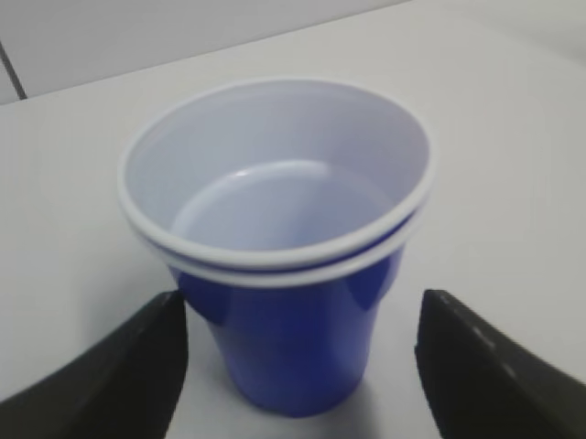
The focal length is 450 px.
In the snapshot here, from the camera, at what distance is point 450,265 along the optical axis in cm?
18.8

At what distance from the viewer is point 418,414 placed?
0.14 metres

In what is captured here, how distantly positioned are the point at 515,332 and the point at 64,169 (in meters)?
0.24

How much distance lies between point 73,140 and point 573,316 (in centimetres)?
27.8

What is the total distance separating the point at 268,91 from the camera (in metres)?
0.13

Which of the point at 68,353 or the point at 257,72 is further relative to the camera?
the point at 257,72

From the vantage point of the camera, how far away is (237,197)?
139 mm

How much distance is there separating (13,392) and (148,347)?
0.10 m

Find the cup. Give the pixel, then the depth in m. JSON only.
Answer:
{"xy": [276, 210], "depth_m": 0.142}

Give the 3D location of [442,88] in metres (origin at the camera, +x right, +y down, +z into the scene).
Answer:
(0.101, -0.079, 0.306)

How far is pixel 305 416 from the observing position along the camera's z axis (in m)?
0.14

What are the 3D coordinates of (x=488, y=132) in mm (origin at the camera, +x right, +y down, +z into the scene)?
(113, -42, 263)

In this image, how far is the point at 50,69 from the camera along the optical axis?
0.33m

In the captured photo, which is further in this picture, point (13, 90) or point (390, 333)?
point (13, 90)

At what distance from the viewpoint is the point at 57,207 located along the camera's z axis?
234 millimetres

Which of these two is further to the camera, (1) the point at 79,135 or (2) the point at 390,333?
(1) the point at 79,135

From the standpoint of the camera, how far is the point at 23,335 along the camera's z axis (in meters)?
0.17

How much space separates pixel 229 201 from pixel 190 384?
6.7cm
